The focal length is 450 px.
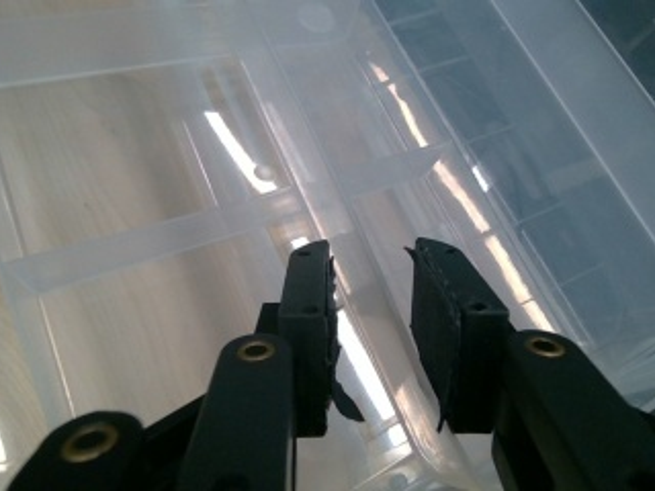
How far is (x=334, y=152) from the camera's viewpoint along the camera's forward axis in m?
0.331

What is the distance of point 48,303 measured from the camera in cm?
25.1

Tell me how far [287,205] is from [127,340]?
13.0cm

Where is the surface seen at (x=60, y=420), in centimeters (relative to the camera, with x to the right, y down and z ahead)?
(-13.8, 9.1, 23.0)

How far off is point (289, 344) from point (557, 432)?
0.040 meters

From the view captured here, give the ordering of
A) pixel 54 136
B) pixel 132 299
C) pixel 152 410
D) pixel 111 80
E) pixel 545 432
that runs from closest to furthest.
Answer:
pixel 545 432 → pixel 152 410 → pixel 132 299 → pixel 54 136 → pixel 111 80

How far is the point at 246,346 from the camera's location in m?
0.073

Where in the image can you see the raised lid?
[598,131]

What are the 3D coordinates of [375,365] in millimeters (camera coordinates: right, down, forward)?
(30, 75, 277)

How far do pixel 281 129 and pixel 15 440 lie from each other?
245 mm

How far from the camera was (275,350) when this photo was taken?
2.81 inches

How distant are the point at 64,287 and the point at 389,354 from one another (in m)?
0.198

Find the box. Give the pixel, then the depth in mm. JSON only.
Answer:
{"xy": [158, 205], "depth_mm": 286}

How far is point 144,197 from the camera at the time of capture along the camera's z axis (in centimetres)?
28.6

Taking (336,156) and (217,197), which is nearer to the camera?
(217,197)

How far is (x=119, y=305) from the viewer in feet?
0.851

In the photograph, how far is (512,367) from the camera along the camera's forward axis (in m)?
0.069

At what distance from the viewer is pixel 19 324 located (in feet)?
0.795
